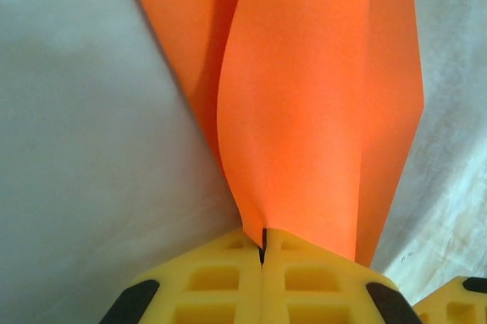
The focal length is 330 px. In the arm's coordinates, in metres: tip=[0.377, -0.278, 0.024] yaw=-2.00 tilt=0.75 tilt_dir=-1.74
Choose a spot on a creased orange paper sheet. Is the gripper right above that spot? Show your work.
Creased orange paper sheet: at (284, 24)
Spot straight below the gripper: (246, 234)
Error right in the picture ≈ 0.007 m
Error up in the picture ≈ 0.059 m
Picture right, in the arm's axes = (cos(yaw), sin(yaw)) = (cos(-2.00), sin(-2.00)) = (-0.416, -0.909)
Picture up, in the arm's axes = (-sin(yaw), cos(yaw)) = (0.909, -0.416)
Move = error right * picture right + error up * picture up = 0.007 * (-0.416, -0.909) + 0.059 * (0.909, -0.416) = (0.051, -0.031) m
Target = tip + move = (0.377, -0.278) + (0.051, -0.031) = (0.428, -0.309) m
Length of the move = sqrt(0.051^2 + (-0.031)^2) = 0.060 m
Lined up (within 0.02 m)? 0.060 >= 0.02, so no
